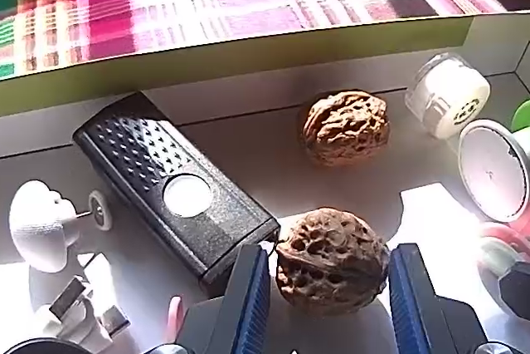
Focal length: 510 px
**Question:** Which side of the black remote needs a block so the dark walnut can't slide sideways into it, left or right, from the camera's view?
A) right
B) left
**Answer:** A

**Question:** Suppose you trimmed away the right half of the picture. Would most of the black remote remain?
A) no
B) yes
**Answer:** B

**Question:** Which of the dark walnut or the black remote survives longer if the picture is cropped downward from its top?
A) the dark walnut
B) the black remote
**Answer:** A

